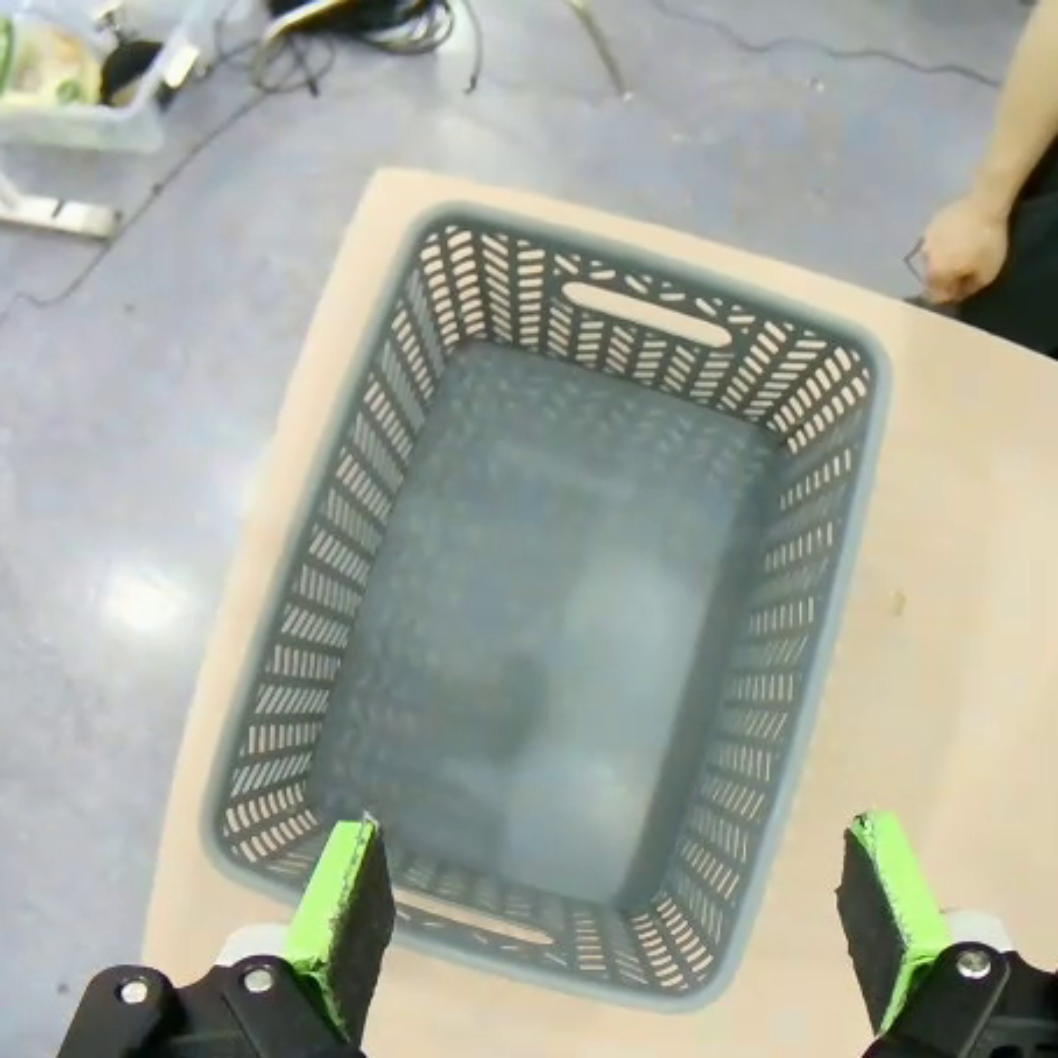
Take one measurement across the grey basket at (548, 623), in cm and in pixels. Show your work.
True span ≈ 22.4 cm
Opposite edges: (303, 524), (819, 693)
Span in the image = √((819 − 303)² + (693 − 524)²) = 543 px
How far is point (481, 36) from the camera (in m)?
1.476
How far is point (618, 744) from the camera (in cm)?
44.5
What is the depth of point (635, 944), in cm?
37.7
